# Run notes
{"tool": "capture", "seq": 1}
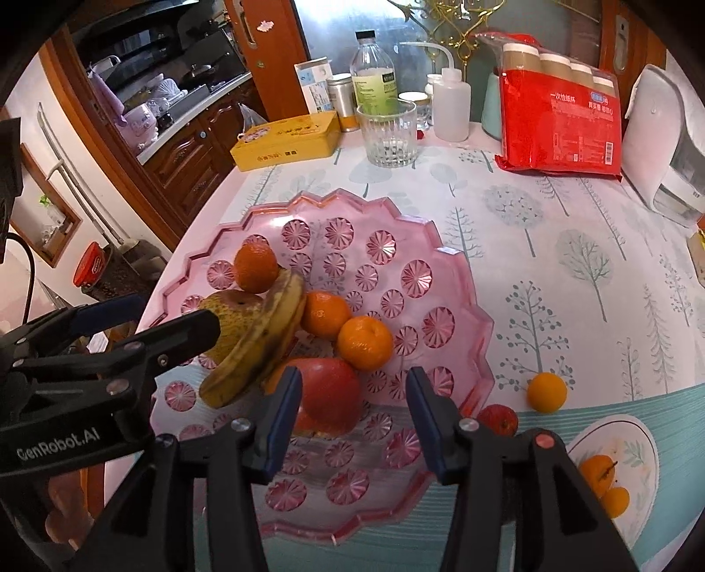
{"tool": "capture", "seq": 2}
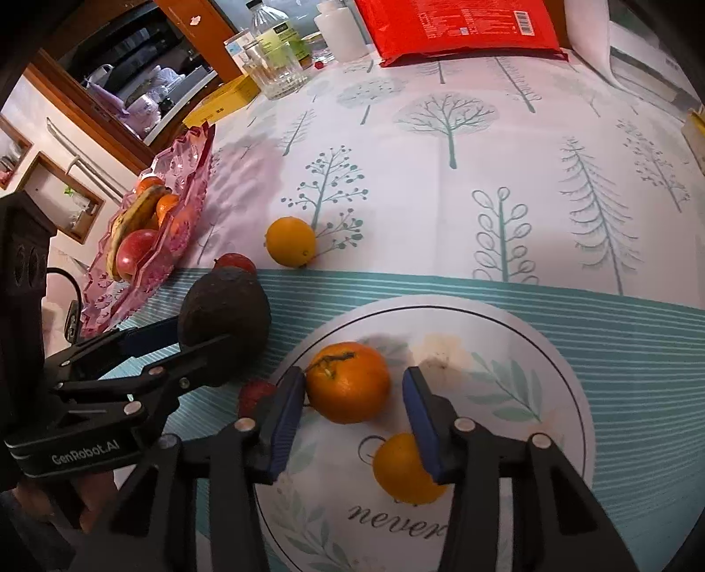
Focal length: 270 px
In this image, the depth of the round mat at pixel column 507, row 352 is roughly 12 cm.
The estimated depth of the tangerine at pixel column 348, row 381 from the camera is 11 cm.
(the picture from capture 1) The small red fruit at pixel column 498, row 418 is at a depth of 16 cm.
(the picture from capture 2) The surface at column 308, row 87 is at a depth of 31 cm.
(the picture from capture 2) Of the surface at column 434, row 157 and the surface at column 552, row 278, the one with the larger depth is the surface at column 434, row 157.
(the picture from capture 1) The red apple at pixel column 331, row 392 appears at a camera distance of 16 cm.
